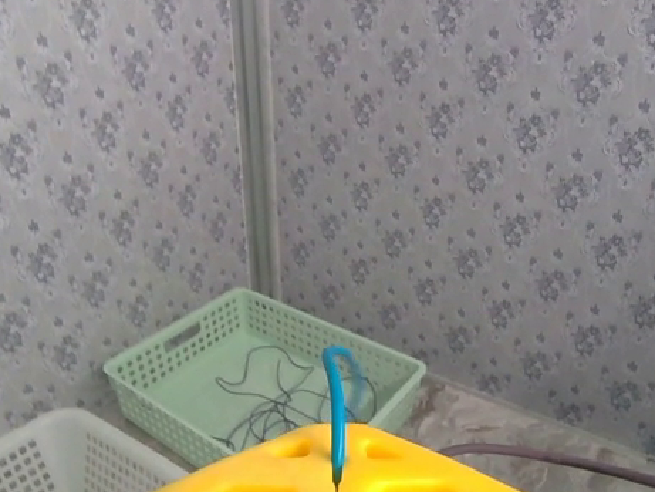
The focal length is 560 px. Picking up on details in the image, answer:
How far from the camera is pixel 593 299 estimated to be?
2.312 feet

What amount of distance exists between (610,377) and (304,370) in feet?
1.364

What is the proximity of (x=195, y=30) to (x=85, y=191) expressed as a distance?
0.879 feet

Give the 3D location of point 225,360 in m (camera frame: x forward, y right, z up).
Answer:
(0.836, -0.153, -0.171)

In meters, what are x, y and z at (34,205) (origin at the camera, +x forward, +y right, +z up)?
(0.626, -0.330, 0.046)

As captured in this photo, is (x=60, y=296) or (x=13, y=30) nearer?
(x=13, y=30)

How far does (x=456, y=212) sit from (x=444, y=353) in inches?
9.29

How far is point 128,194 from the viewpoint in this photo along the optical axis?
0.733 meters

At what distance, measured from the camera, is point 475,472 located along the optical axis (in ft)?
0.240

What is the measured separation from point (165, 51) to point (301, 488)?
747 mm

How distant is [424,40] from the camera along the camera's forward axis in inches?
27.65

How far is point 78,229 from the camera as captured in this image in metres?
0.681

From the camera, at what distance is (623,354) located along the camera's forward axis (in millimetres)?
708

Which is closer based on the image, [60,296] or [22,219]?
[22,219]

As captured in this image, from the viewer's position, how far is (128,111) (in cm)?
70.1

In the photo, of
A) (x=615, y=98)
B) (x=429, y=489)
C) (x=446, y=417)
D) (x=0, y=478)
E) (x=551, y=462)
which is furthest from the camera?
(x=446, y=417)

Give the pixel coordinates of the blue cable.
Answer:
[336, 396]

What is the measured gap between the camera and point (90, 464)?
0.592 metres
